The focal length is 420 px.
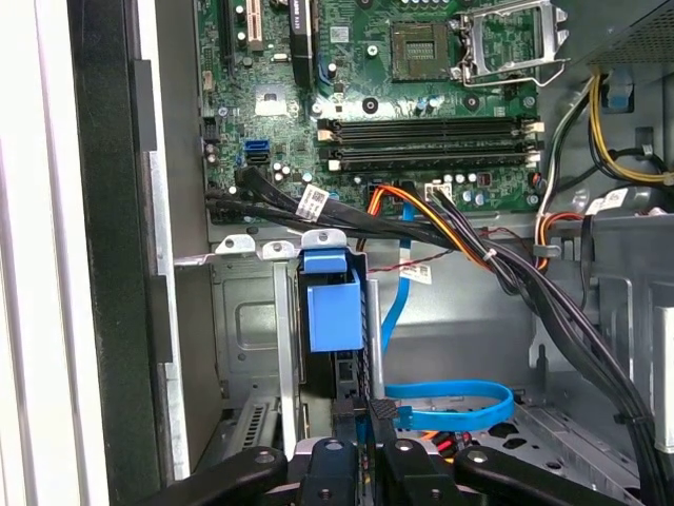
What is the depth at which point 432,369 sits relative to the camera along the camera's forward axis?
0.331m

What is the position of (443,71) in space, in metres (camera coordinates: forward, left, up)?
(0.303, -0.080, 0.136)

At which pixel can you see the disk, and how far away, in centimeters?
(333, 309), 16.5 centimeters

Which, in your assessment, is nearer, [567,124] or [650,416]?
[650,416]

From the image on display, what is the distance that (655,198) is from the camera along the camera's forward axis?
0.946 feet

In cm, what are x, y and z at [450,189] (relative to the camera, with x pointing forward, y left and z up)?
(28.5, -7.9, 4.7)

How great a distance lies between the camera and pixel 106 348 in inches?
5.67

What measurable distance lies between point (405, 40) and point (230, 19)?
0.125m

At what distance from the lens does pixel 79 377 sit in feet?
1.040

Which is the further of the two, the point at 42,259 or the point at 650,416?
the point at 42,259

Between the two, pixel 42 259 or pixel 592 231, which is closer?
pixel 592 231

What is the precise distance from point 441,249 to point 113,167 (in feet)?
0.641

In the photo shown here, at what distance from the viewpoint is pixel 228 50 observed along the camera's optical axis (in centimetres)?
28.9

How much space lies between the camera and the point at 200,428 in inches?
9.53

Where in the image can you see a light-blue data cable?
(451, 422)

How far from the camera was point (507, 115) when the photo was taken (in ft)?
1.012

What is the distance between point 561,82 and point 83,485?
0.477 meters

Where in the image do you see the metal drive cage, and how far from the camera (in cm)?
[244,315], 31.7 cm

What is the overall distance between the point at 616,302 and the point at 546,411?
0.114 meters

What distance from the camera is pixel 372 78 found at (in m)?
0.301
